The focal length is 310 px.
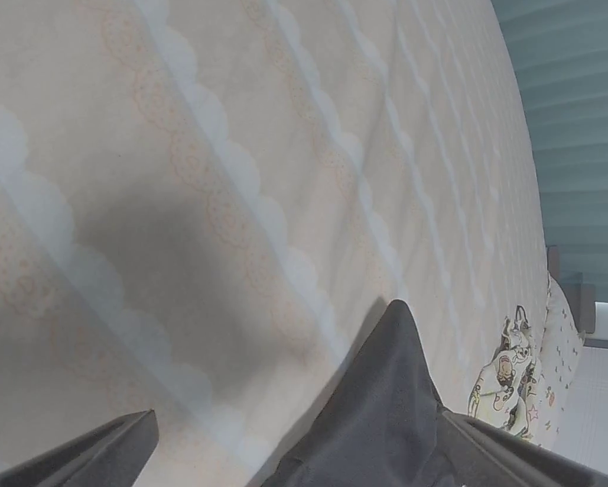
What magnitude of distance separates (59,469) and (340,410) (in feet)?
0.471

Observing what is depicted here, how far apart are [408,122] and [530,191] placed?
2.686 ft

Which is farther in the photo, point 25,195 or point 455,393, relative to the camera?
point 455,393

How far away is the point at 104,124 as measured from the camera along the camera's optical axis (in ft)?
0.307

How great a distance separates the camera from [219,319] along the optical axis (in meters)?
0.123

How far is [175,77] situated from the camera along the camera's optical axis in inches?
4.41

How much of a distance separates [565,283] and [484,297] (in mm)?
1655

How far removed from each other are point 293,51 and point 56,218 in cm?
14.3

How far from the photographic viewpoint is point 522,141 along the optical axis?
2.442 ft

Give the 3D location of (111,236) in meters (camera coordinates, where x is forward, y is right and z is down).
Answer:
(0.095, -0.066, -0.003)

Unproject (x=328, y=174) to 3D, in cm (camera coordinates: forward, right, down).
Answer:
(17.2, 1.4, -3.9)

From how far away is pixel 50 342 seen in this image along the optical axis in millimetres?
78

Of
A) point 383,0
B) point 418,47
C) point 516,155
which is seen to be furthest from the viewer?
point 516,155

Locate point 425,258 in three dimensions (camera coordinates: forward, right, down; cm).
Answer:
(25.3, 10.4, 1.2)

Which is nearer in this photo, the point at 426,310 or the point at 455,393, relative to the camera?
the point at 426,310

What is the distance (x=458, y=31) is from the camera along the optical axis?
38.3 cm

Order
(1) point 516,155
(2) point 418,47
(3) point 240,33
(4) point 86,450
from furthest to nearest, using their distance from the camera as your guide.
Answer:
(1) point 516,155, (2) point 418,47, (3) point 240,33, (4) point 86,450

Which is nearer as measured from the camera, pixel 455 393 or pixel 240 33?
pixel 240 33

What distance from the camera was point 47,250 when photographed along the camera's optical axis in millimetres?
80

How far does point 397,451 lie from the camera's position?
18.4 cm

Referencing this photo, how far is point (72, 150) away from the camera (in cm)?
8.6

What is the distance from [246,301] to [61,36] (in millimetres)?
129

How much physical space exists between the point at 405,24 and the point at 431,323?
284 mm
